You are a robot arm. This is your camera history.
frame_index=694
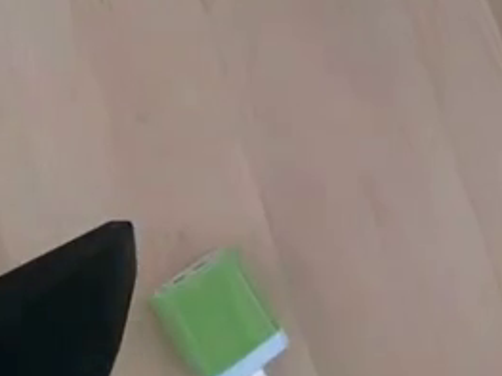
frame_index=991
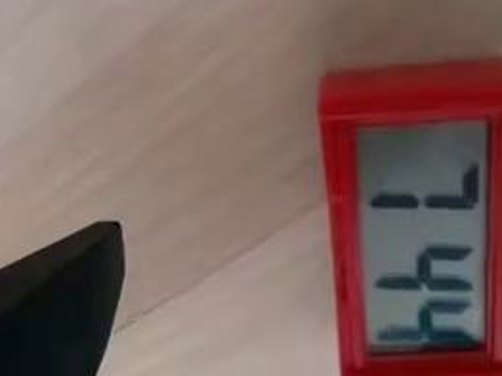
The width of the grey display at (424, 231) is 2 centimetres.
